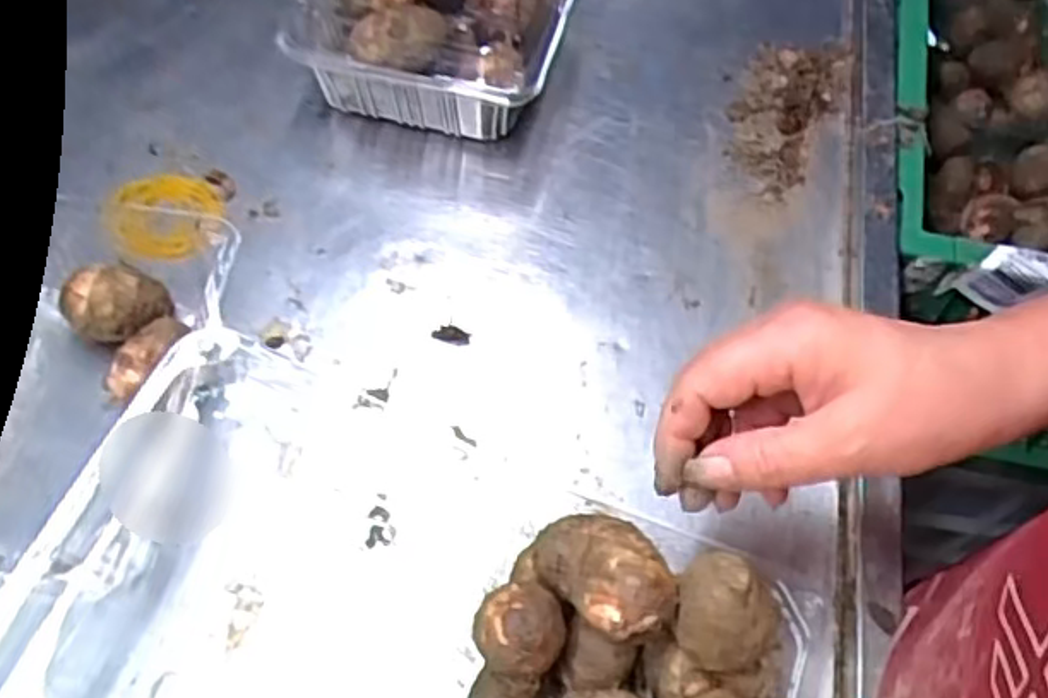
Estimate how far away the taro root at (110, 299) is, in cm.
43.7
